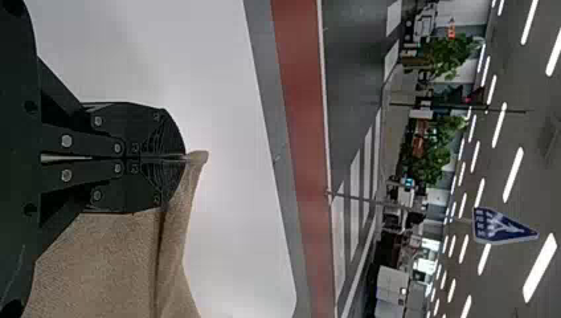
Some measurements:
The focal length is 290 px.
distance from camera to the point at column 336, row 133 = 3.7 metres
the point at column 380, row 84 camera distance = 5.9 metres
depth order the point at column 372, row 24 vs the point at column 199, row 215 - farther = the point at column 372, row 24
the point at column 521, row 194 vs the point at column 291, row 236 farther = the point at column 521, row 194
the point at column 297, row 27 camera depth = 2.3 metres
Distance (the point at column 372, row 24, the point at column 199, row 215) = 5.0 metres
